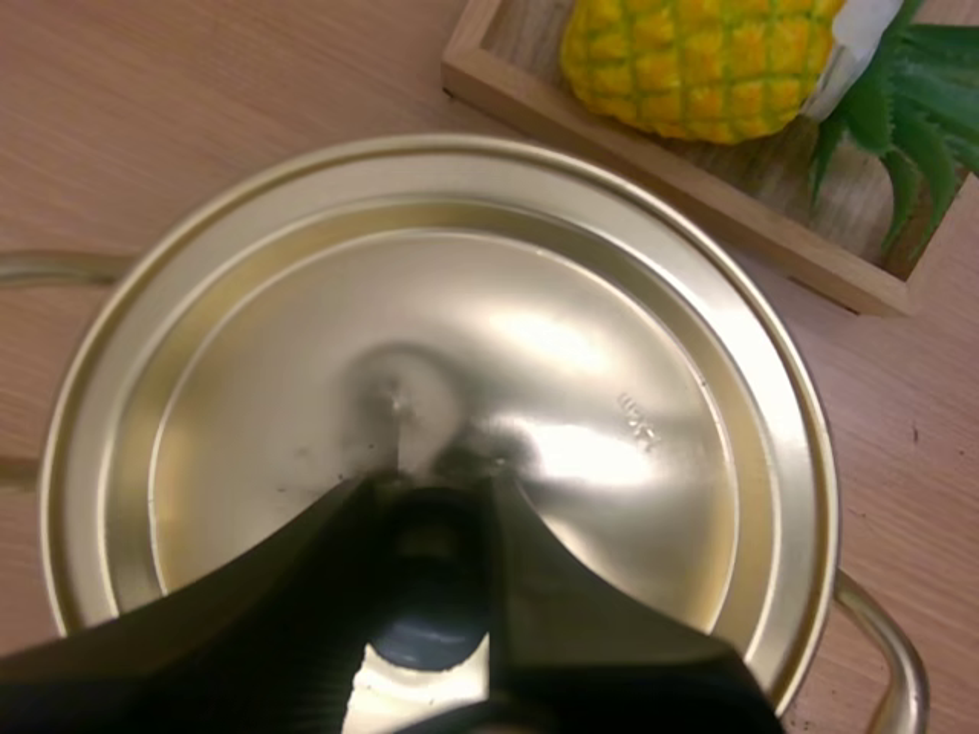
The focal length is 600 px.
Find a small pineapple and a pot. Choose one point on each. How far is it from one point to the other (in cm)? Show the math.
Small pineapple: at (689, 69), depth ≈ 13.6 cm
Pot: at (552, 328), depth ≈ 13.2 cm
Difference in the image plane ≈ 6.8 cm
Depth difference = 13.6 - 13.2 = 0.4 cm
Straight-line distance = sqrt(difference in the image plane^2 + depth difference^2) = sqrt(6.8^2 + 0.4^2) = 6.8 cm
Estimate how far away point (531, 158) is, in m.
0.121
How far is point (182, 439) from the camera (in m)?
0.138
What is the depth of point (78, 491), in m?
0.132
